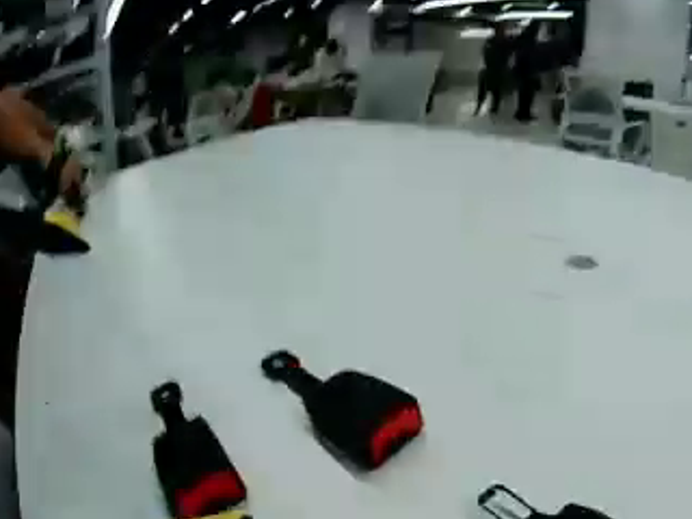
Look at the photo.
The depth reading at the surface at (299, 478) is 12.6 inches.
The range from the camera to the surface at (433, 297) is 24.5 inches.
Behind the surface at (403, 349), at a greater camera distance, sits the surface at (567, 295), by 3.3 inches.
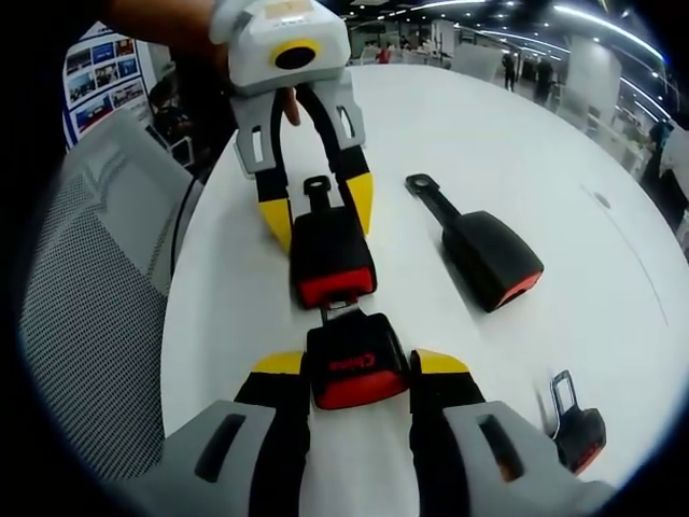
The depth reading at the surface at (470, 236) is 5.7 inches.
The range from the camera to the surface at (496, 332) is 4.9 inches.
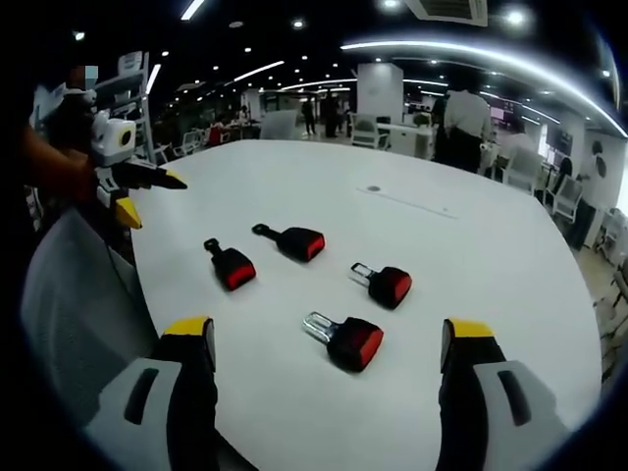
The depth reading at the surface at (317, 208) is 20.0 inches.
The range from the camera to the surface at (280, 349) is 8.1 inches.
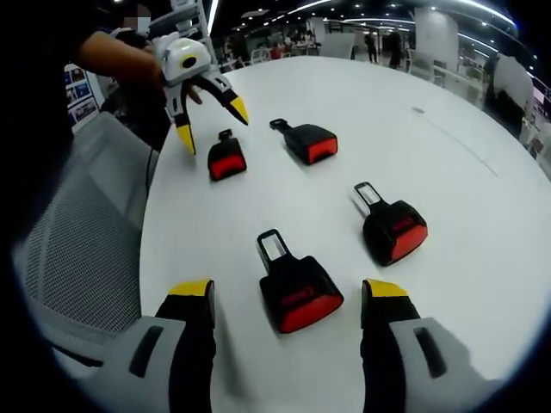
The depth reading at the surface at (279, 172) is 9.3 inches.
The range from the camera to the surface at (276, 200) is 8.1 inches.
